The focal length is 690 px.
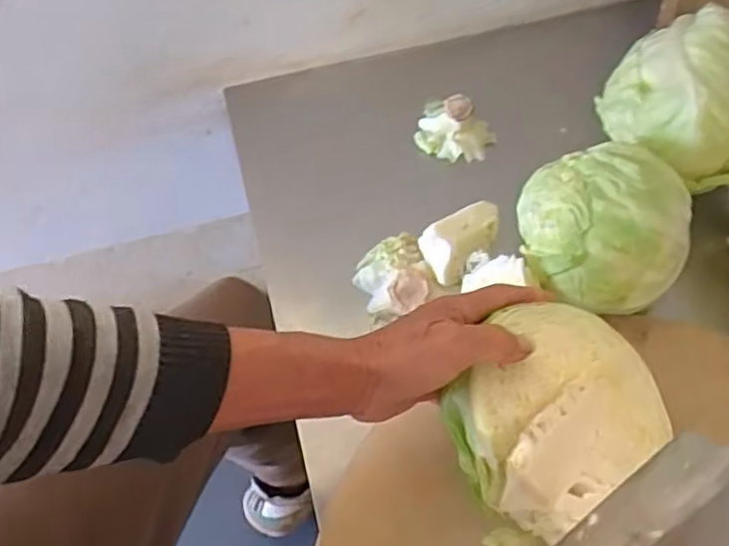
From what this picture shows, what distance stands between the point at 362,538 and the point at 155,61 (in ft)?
1.62

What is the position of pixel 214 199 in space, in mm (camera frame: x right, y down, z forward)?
(-181, -88, 829)

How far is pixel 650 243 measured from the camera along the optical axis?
488mm

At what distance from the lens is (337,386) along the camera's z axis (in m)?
0.37

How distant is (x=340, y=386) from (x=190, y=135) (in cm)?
47.4

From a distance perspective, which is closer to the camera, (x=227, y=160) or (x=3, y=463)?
(x=3, y=463)

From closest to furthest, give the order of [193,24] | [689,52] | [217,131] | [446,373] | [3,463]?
1. [3,463]
2. [446,373]
3. [689,52]
4. [193,24]
5. [217,131]

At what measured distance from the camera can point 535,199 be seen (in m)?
0.52

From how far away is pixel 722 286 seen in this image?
63.7 cm

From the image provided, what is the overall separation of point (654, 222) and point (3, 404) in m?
0.42

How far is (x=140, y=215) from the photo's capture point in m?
0.82

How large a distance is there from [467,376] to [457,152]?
12.01 inches

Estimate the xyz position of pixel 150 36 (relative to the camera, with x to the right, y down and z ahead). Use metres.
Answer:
(-0.205, -0.226, 0.656)

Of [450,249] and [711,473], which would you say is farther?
[450,249]

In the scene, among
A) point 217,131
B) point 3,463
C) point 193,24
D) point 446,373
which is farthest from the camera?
point 217,131

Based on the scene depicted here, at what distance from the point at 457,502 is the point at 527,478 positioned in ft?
0.32

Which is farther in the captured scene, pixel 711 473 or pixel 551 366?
pixel 551 366

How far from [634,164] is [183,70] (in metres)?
0.44

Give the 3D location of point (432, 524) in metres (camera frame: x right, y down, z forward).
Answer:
(0.044, 0.165, 0.450)

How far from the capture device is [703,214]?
2.213ft

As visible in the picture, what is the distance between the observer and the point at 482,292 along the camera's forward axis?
425 millimetres

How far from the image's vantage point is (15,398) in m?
0.30

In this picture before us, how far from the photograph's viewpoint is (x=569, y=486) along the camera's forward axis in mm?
379
